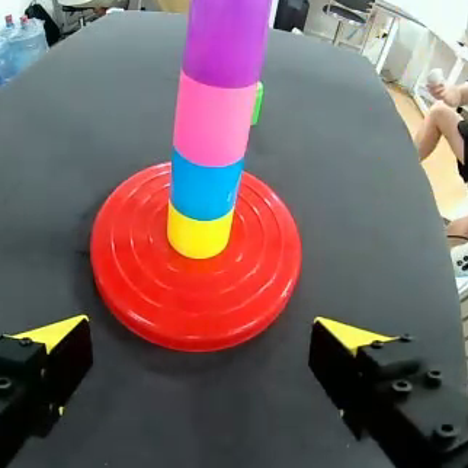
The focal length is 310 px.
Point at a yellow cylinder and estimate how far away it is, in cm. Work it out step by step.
Location: (194, 239)
Opposite edges: (168, 229), (228, 235)
Size in the image = sqrt((228 - 168)**2 + (235 - 229)**2) = 60 px
Physical size ~ 4.3 cm
Depth = focal length * physical size / size in the image = 310 * 4.3 / 60 = 22.2 cm
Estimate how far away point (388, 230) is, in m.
0.288
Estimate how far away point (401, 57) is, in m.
2.236
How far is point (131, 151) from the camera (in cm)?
32.6
